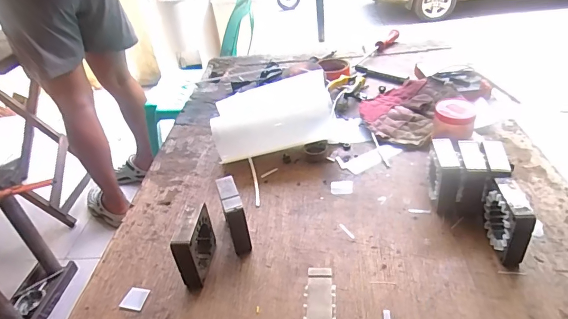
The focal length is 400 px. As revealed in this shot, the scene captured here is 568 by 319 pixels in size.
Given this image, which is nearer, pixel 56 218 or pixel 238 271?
pixel 238 271

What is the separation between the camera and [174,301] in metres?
0.47

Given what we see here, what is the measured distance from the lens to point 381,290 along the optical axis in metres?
0.45

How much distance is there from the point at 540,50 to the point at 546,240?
2.34 m

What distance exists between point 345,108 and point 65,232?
132.9 cm

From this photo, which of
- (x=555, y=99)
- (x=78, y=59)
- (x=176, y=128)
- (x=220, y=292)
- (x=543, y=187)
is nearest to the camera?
(x=220, y=292)

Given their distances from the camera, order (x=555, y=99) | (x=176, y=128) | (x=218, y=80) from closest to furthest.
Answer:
(x=176, y=128), (x=218, y=80), (x=555, y=99)

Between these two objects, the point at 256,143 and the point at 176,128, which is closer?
the point at 256,143

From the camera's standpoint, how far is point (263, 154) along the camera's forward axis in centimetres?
68.2

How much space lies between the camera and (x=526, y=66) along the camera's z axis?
95.98 inches

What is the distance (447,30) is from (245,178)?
2.36 metres

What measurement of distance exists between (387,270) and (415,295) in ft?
0.14

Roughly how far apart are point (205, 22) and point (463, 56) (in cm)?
169.6

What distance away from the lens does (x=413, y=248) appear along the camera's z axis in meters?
0.50

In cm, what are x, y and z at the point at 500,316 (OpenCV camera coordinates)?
(22.2, 16.1, 40.7)

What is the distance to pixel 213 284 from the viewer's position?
18.93 inches

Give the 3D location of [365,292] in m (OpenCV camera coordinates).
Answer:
(0.092, 0.152, 0.450)

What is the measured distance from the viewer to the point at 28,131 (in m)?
1.71

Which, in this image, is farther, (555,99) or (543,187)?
(555,99)

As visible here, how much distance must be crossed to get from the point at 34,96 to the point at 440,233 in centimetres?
168.1

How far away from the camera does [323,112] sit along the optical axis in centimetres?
69.4

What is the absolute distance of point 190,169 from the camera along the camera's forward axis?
0.68m

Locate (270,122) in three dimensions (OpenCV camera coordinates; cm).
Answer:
(-2.4, -6.3, 67.6)
